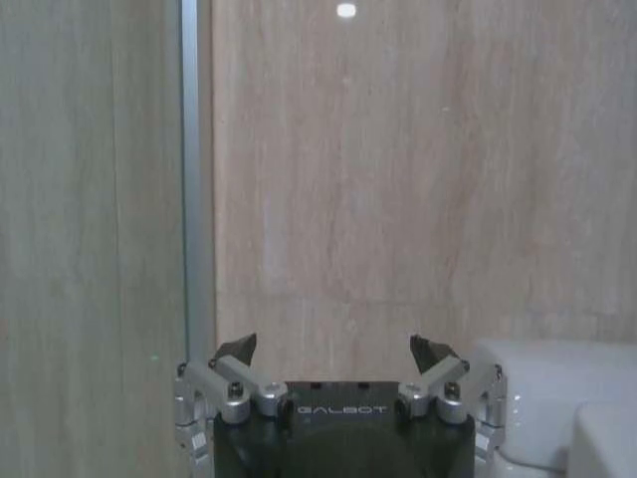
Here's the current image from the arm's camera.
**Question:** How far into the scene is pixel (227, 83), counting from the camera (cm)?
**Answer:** The depth is 44.8 cm.

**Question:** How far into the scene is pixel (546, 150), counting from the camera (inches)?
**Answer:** Approximately 16.8 in.

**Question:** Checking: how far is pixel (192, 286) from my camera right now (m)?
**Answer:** 0.438 m, roughly.

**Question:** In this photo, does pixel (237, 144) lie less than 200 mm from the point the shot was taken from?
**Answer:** no

